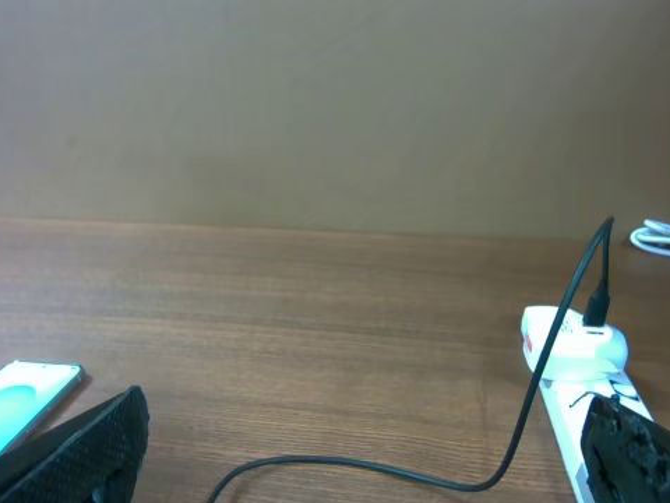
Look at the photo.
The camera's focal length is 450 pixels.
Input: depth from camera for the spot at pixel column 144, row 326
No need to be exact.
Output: The depth is 447 mm.
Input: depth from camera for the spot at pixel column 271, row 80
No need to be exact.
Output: The depth is 566 mm.
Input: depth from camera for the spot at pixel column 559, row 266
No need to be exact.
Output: The depth is 533 mm.
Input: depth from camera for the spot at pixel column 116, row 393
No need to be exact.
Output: The depth is 368 mm.
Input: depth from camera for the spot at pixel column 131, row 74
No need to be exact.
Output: The depth is 591 mm.
